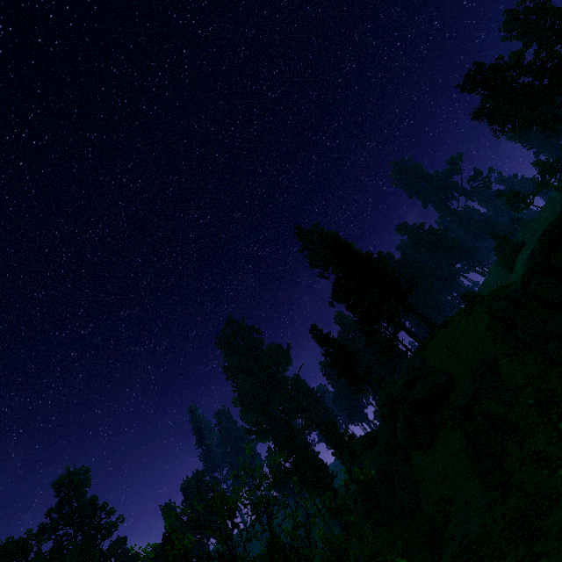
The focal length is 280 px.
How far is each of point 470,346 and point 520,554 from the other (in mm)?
10483

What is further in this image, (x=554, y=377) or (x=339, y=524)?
(x=339, y=524)

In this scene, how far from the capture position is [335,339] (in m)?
44.6

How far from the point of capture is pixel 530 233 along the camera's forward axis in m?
56.9

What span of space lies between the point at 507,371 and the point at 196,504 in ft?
56.8

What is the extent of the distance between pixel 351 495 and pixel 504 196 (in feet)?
270

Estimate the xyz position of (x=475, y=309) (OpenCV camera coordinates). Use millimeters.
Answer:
(14179, 2080, 20484)

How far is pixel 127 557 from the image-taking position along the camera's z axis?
7875 centimetres

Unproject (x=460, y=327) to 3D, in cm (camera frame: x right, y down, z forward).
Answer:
(1318, 345, 2062)

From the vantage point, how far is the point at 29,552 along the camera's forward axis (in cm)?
5803

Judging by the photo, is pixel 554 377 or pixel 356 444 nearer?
pixel 554 377

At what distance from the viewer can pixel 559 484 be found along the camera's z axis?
1168 centimetres

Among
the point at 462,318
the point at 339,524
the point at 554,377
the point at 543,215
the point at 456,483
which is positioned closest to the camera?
the point at 554,377

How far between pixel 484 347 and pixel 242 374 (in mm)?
69854

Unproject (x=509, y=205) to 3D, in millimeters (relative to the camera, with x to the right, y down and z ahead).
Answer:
(55051, -18069, 67625)

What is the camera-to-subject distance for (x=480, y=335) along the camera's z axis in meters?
18.7

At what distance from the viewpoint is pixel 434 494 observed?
66.6 ft

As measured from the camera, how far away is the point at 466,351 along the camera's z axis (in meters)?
18.9

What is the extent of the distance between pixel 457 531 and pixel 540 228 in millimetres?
60941

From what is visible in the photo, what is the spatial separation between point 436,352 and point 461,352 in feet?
8.23

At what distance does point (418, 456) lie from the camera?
2312 cm

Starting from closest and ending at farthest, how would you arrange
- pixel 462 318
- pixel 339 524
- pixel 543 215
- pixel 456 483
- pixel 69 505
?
pixel 456 483
pixel 462 318
pixel 543 215
pixel 339 524
pixel 69 505
